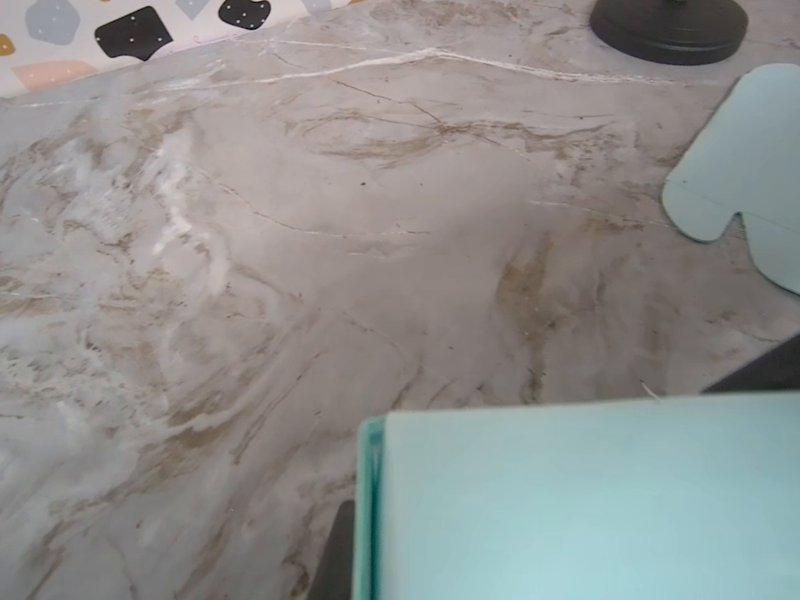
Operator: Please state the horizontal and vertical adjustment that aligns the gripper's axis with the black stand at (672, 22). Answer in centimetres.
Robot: right by 23.4, up by 11.4
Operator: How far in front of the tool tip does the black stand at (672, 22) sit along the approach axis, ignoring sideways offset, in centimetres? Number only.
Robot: 31.3
